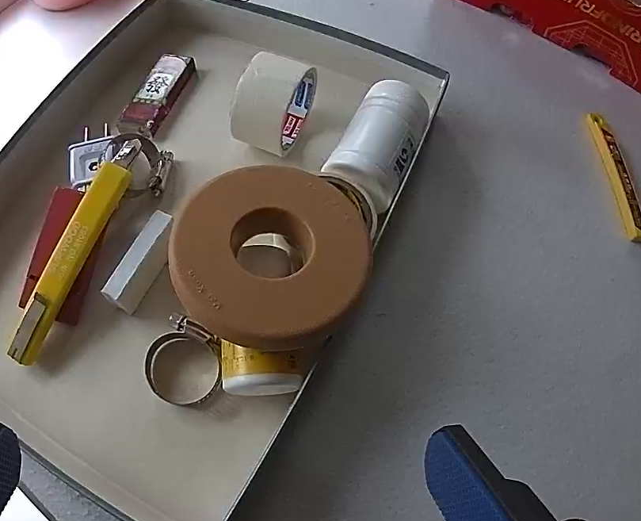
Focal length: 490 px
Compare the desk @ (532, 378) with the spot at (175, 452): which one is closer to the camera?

The spot at (175, 452)

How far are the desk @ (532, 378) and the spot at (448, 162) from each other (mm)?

135 mm

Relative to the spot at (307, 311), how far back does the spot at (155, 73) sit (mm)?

99 mm

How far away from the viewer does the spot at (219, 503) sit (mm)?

199 mm

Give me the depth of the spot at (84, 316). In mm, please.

226 mm

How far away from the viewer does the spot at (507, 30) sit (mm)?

355 mm

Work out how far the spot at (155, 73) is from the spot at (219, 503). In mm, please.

253 mm

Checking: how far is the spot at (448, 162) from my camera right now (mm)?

290 mm

